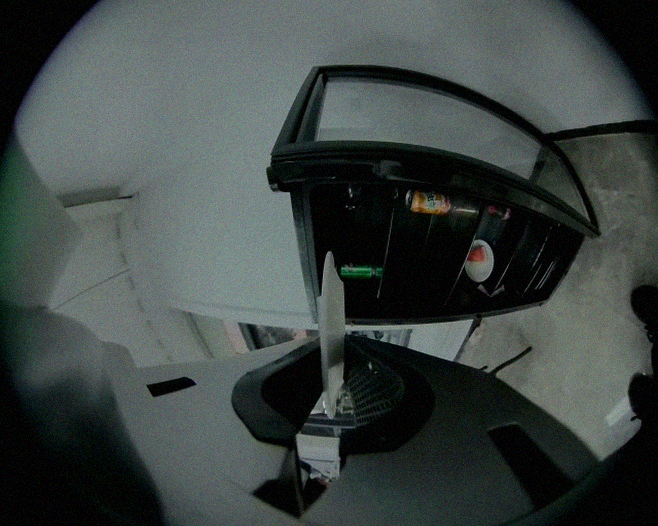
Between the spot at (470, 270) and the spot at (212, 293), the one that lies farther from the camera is the spot at (212, 293).
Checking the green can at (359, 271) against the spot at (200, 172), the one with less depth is the green can at (359, 271).
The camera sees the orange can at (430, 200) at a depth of 33.7 centimetres.
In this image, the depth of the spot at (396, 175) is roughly 16.9 centimetres.
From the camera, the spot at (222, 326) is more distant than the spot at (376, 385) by 113.8 centimetres.
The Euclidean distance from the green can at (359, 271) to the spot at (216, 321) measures 148.1 centimetres.
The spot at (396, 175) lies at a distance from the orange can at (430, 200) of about 23.8 centimetres.
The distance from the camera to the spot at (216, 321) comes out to 119.1 centimetres.
